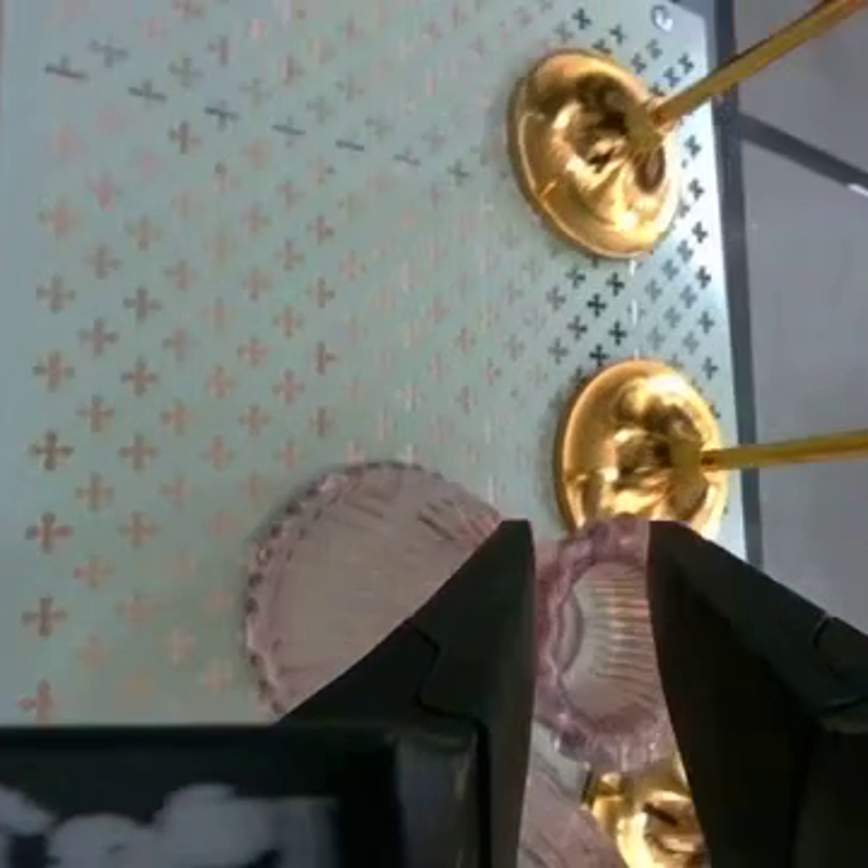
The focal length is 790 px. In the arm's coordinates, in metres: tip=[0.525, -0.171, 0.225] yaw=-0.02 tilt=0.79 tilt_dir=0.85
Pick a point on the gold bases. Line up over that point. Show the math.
Gold bases: at (647, 452)
Where the gripper would land: (359, 579)
Offset right in the picture ≈ 0.084 m
Offset up in the picture ≈ 0.039 m
Picture right, in the arm's axes = (cos(yaw), sin(yaw)) = (cos(-0.02), sin(-0.02)) = (1.000, -0.020)
Picture up, in the arm's axes = (-sin(yaw), cos(yaw)) = (0.020, 1.000)
Move = offset right × picture right + offset up × picture up = 0.084 × (1.000, -0.020) + 0.039 × (0.020, 1.000) = (0.085, 0.037) m
Target = tip + move = (0.525, -0.171) + (0.085, 0.037) = (0.610, -0.134) m
Distance to move = √(0.085² + 0.037²) = 0.093 m
Lined up to begin with (within 0.02 m)? 0.093 ≥ 0.02, so no
